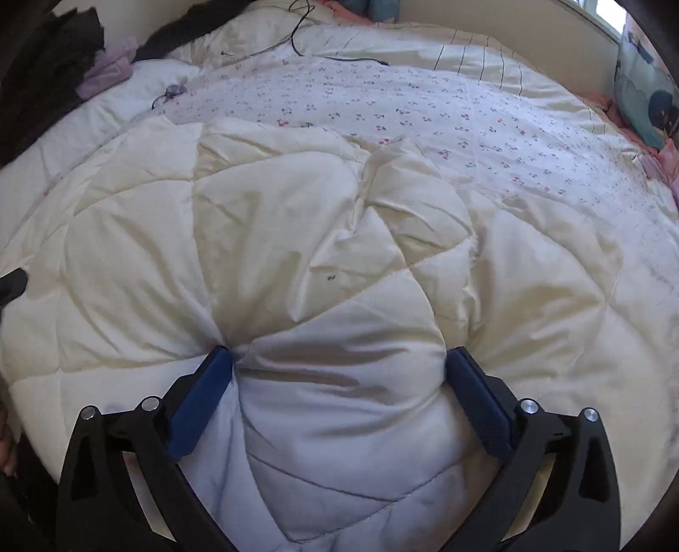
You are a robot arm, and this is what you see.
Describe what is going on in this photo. A black gripper with blue pads on its two fingers is pressed into a puffy, cream-colored quilt on a bed. Behind the quilt is white bedding with a small floral print, with a thin dark cable lying near the top. Dark and pinkish fabric is piled at the upper left, and part of a window shows at the upper right.
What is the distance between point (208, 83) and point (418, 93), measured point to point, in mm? 395 mm.
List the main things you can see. Quilt, floral bedding, dark cable, pile of fabric, patterned pillow or cushion, window, gripper fingers
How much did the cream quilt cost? Can't tell from the photo.
